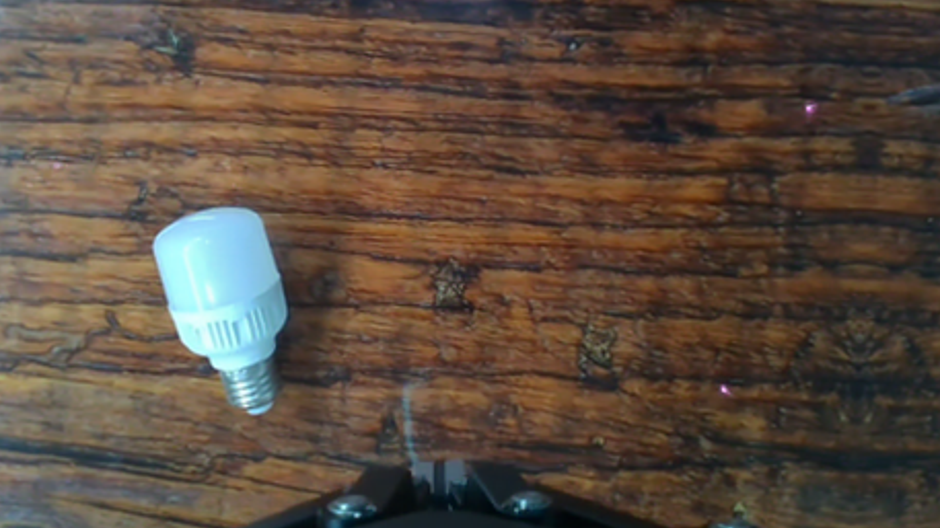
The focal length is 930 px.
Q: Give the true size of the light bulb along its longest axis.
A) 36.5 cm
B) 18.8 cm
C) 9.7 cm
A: C
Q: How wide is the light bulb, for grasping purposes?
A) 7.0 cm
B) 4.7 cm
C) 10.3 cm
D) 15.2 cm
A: B
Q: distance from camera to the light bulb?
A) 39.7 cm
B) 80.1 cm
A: A
